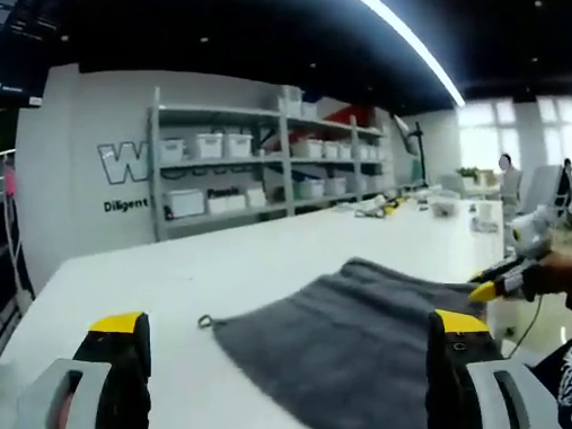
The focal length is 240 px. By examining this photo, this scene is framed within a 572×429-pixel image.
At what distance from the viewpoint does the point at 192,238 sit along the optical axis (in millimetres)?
1060

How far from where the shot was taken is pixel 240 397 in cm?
19.9

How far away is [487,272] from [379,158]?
4.331 metres

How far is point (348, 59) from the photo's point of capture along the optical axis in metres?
2.960

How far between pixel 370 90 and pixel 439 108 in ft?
7.046

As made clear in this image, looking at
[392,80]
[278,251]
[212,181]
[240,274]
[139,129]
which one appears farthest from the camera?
[392,80]

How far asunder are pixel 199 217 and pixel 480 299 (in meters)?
2.370

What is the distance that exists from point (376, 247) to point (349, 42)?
307.1 centimetres

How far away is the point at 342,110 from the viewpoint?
14.552 ft

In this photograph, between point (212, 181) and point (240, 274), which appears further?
point (212, 181)

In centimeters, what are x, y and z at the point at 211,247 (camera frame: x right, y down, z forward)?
(-28.0, 12.6, 86.8)

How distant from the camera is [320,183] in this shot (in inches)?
132.15

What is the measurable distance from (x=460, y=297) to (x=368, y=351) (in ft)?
0.659

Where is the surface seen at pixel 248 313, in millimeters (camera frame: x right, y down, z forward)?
(-62, 165, 373)

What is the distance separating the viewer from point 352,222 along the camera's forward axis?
1.096 m

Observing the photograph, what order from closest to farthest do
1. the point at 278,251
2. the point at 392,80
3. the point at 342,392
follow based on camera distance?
1. the point at 342,392
2. the point at 278,251
3. the point at 392,80

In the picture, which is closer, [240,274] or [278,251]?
[240,274]

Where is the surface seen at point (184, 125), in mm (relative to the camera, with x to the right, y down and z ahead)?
(-1214, -1053, 2545)

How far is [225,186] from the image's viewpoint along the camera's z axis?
9.829 ft

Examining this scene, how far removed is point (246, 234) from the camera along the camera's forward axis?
1059 mm

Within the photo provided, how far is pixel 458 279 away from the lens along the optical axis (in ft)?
1.280

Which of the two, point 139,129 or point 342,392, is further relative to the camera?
point 139,129

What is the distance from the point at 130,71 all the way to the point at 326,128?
2890 millimetres
